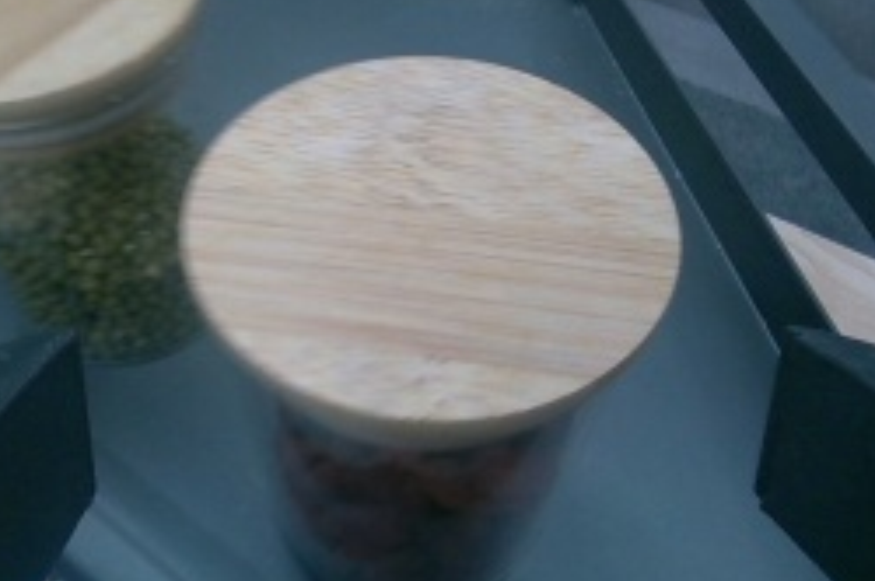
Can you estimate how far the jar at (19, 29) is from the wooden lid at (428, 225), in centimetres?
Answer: Best guess: 9 centimetres.
